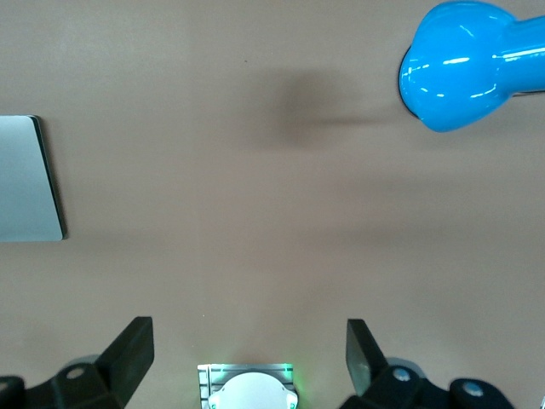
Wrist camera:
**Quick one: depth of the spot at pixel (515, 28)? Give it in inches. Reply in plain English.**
Around 9.9 inches.

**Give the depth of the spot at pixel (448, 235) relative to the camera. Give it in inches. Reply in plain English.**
It's roughly 24.0 inches from the lens.

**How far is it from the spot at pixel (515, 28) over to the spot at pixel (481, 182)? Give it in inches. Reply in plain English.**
Just about 15.2 inches.

